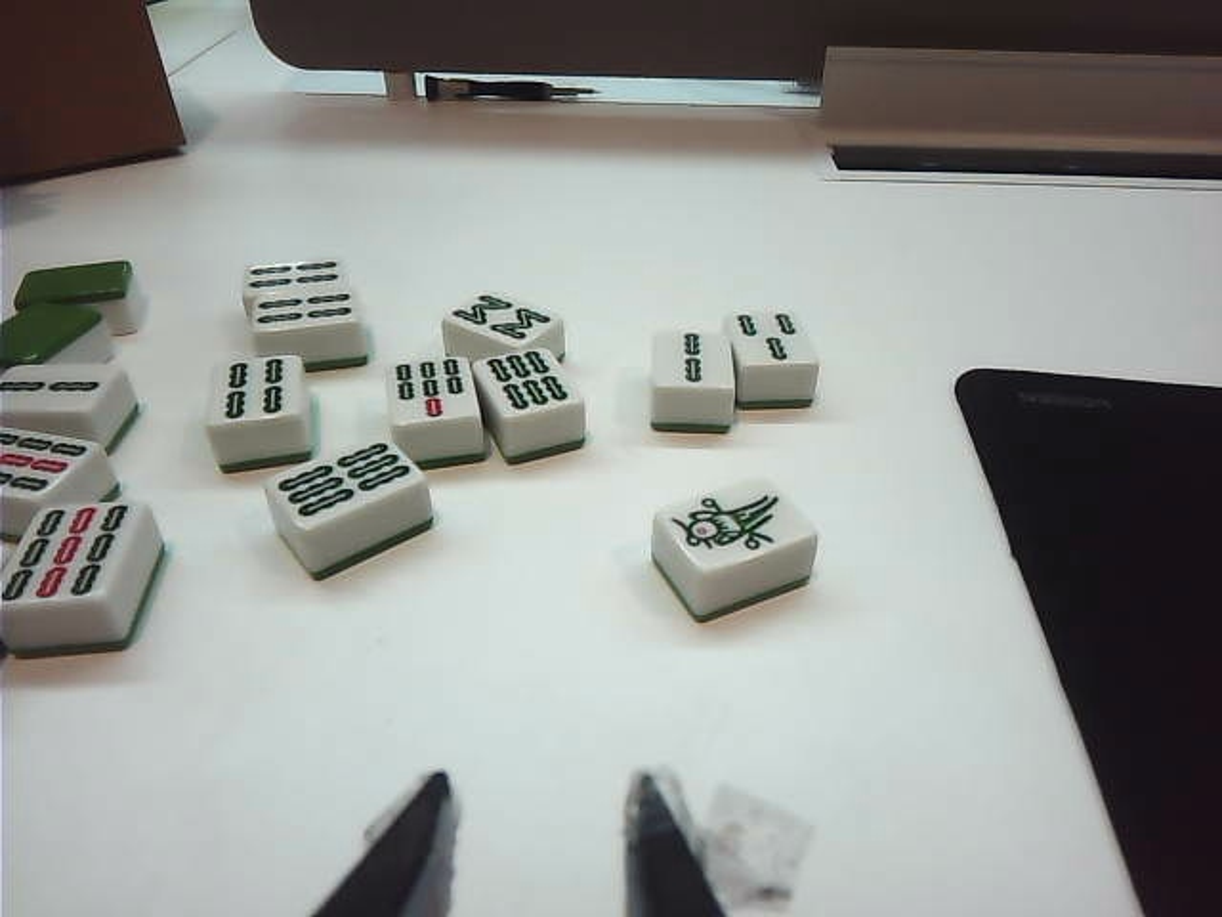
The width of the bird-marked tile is 4.9 centimeters.
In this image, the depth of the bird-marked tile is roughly 26.2 centimeters.
